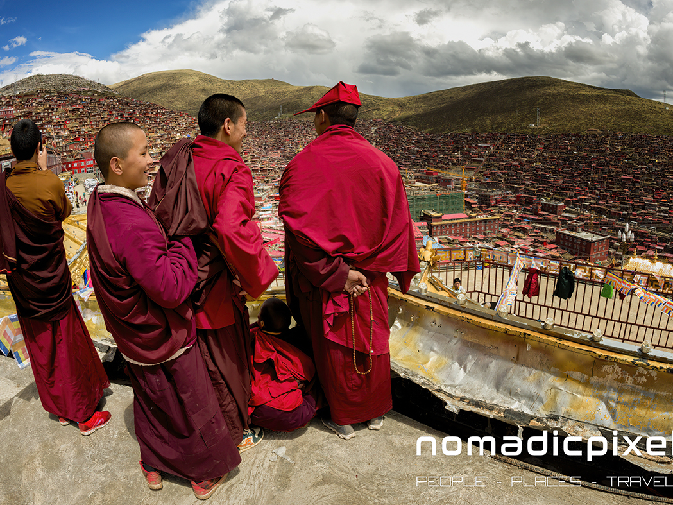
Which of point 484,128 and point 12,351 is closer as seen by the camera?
point 12,351

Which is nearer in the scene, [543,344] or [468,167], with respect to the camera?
[543,344]

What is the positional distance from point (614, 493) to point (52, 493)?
7.22 ft

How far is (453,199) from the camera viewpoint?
126 ft

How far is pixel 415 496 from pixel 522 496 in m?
0.40

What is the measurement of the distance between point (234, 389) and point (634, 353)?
1673 mm

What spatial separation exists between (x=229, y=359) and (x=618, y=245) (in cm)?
3123

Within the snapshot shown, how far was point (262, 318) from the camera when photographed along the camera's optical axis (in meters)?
1.97

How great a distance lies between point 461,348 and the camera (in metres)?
2.16

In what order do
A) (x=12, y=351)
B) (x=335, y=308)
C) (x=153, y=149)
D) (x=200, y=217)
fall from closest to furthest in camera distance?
(x=200, y=217) < (x=335, y=308) < (x=12, y=351) < (x=153, y=149)

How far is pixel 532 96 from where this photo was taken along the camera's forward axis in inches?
2728

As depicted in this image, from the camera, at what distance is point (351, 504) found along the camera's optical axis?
60.0 inches

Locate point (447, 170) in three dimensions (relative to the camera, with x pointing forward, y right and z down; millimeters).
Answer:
(54412, 14596, -10813)

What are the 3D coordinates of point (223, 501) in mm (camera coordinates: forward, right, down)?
(1536, -422, 930)

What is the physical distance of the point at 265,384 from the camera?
1.79m

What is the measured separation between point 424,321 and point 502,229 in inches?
1333

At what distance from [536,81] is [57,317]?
8899 centimetres

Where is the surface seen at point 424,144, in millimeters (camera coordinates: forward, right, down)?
(65625, 13944, -17124)

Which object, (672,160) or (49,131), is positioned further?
(672,160)

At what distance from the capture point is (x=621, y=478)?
171cm

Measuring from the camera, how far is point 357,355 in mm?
1788

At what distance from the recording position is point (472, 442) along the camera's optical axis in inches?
72.3

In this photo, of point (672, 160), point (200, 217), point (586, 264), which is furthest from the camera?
point (672, 160)
